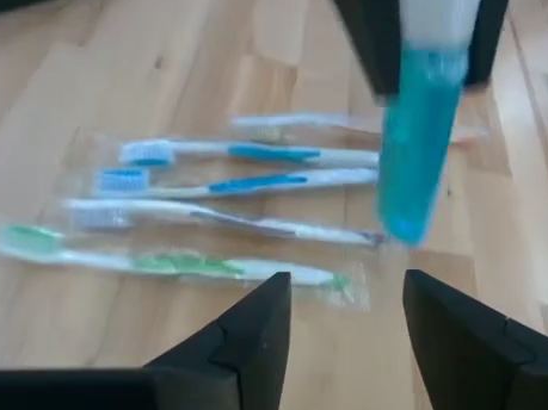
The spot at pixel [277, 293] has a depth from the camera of 3 inches.
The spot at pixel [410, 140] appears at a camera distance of 4 inches.
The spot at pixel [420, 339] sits 4 inches from the camera.
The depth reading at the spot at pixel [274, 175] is 10 inches.
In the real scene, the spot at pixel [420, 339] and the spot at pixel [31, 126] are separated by 10 inches, point to point.
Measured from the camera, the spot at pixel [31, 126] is 10 inches away.
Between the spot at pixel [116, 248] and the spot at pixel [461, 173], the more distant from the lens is the spot at pixel [461, 173].
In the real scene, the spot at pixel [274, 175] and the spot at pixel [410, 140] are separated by 6 inches, point to point.
